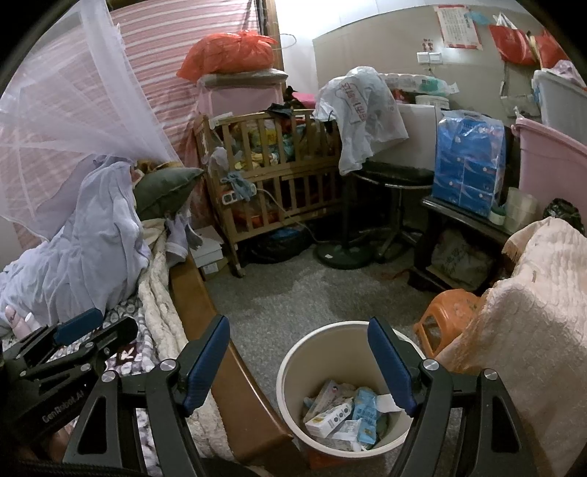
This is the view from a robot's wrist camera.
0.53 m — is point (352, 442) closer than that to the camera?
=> Yes
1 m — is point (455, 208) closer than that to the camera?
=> Yes
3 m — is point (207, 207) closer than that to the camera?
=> Yes
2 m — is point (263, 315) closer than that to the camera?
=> Yes
